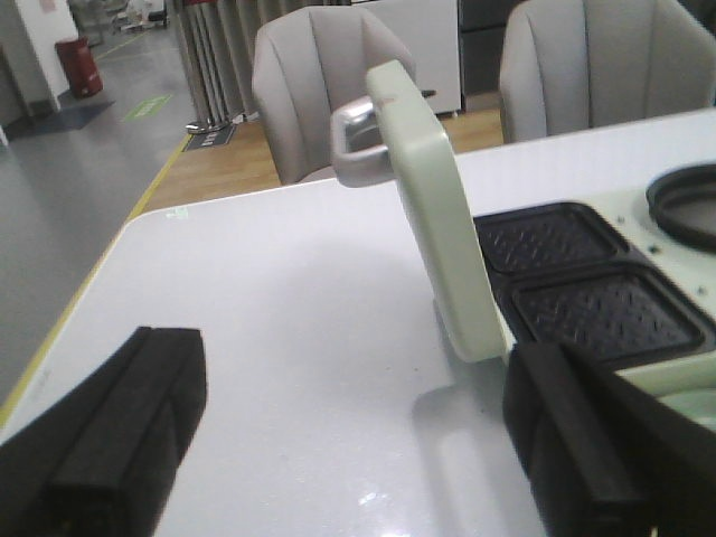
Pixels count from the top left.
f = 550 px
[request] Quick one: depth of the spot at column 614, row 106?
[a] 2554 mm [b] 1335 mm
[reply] b
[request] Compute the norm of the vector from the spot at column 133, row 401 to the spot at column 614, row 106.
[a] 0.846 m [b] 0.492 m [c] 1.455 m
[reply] c
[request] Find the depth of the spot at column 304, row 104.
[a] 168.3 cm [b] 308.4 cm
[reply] a
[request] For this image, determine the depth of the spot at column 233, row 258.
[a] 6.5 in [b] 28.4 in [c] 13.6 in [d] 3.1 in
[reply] b
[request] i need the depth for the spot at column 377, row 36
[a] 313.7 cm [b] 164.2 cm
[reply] b
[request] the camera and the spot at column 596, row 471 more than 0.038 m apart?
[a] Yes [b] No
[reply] a
